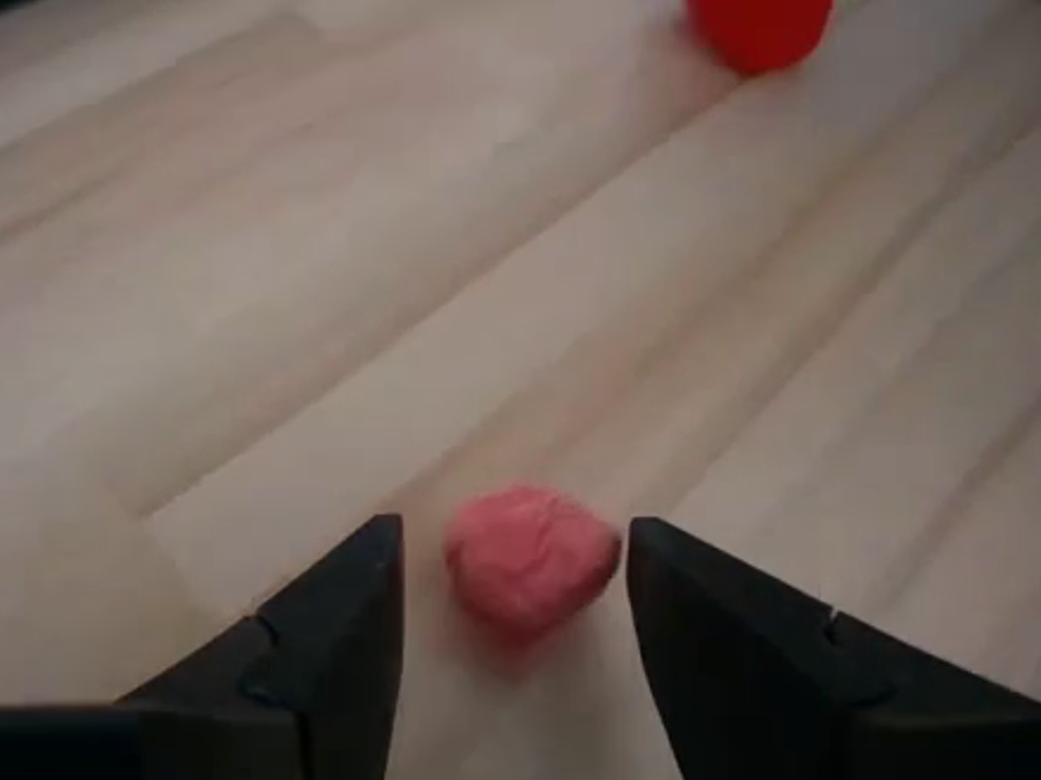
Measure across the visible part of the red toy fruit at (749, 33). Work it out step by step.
True size ≈ 3.0 cm
Edge pixels: (700, 33), (821, 33)
Apparent size = 821 - 700 = 121 px
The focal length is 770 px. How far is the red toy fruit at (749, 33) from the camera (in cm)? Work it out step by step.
Depth = focal length · true size / apparent size = 770 · 3.0 / 121 = 19.1 cm
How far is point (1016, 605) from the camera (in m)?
0.13
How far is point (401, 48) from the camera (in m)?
0.19
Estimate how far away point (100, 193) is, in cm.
15.6
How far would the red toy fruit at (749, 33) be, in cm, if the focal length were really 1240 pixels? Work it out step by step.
Depth = focal length · true size / apparent size = 1240 · 3.0 / 121 = 30.7 cm
